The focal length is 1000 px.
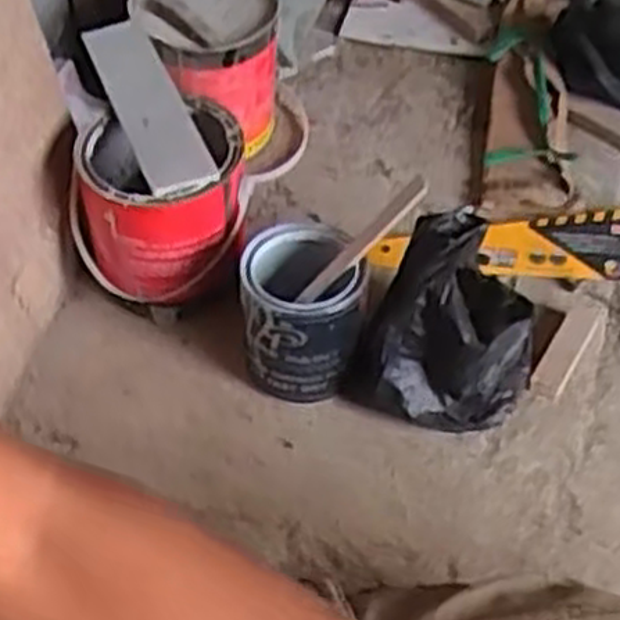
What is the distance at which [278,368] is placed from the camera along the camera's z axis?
877mm

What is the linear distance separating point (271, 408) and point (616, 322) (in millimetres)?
340

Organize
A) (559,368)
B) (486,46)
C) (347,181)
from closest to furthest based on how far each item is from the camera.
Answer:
(559,368) < (347,181) < (486,46)

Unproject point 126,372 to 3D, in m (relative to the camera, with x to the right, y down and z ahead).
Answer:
(-0.173, 0.059, 0.937)

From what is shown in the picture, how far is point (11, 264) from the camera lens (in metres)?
0.88

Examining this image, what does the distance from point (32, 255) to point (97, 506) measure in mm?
590

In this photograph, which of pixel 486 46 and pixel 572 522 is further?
pixel 486 46

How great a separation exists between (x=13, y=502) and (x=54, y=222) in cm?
62.9

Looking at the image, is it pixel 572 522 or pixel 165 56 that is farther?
pixel 165 56

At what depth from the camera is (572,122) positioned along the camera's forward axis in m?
1.15

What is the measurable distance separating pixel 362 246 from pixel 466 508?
237 millimetres

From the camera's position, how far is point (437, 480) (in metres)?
0.86

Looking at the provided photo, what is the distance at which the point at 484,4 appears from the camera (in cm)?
126.8

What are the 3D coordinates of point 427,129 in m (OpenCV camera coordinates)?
(0.129, -0.198, 1.168)

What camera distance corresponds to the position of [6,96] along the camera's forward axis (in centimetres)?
84.8

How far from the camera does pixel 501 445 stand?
88.1 centimetres

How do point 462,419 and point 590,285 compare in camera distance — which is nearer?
point 462,419

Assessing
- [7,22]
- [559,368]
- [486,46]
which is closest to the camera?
[7,22]

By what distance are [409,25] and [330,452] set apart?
2.069 ft

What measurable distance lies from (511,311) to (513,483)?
14.6 cm

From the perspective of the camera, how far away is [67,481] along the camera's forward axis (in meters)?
0.36

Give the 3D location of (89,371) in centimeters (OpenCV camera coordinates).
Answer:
(-21.0, 5.8, 93.8)

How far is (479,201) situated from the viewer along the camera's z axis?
1077 mm
